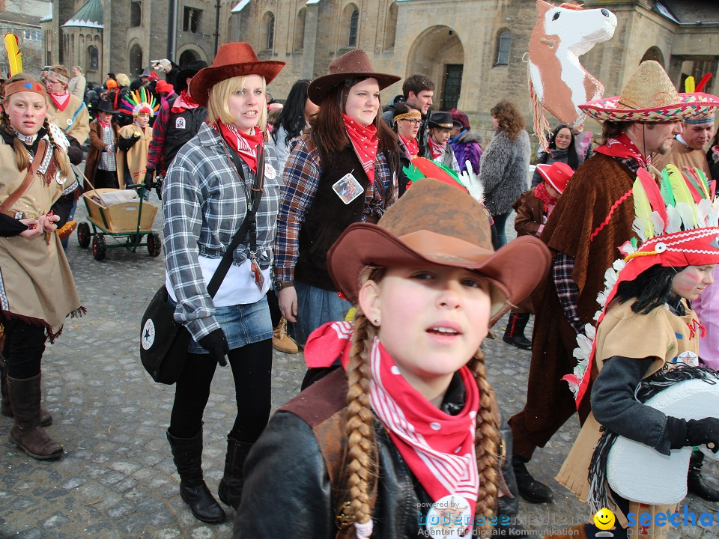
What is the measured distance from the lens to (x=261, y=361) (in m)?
2.95

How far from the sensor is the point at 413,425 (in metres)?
1.50

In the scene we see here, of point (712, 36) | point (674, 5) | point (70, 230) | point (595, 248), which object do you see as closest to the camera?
point (674, 5)

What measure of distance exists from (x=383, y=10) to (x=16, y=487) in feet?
132

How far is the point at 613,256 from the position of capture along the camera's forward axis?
3.28 metres

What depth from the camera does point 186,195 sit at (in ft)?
8.90

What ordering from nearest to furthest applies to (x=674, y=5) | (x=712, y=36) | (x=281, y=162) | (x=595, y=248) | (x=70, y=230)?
(x=674, y=5) → (x=595, y=248) → (x=70, y=230) → (x=281, y=162) → (x=712, y=36)

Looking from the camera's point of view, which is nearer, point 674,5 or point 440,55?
point 674,5

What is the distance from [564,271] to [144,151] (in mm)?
7882

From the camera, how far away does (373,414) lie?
154 cm

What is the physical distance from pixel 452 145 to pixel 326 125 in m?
5.16

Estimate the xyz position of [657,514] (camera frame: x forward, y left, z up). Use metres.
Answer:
(2.55, -1.22, -1.00)

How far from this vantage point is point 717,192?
5726 millimetres

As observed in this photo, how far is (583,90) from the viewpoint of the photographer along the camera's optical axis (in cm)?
427

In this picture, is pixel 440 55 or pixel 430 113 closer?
pixel 430 113

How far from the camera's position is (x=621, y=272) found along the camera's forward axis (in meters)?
2.77

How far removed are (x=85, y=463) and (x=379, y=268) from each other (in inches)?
106

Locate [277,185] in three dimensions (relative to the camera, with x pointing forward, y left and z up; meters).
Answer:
(3.11, 0.41, 0.42)

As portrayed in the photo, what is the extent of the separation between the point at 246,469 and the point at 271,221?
1.71 m

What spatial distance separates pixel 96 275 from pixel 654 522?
638 centimetres

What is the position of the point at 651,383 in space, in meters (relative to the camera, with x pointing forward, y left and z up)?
(2.54, -1.19, -0.47)

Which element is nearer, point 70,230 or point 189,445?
point 189,445

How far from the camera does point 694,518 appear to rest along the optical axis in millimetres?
3382
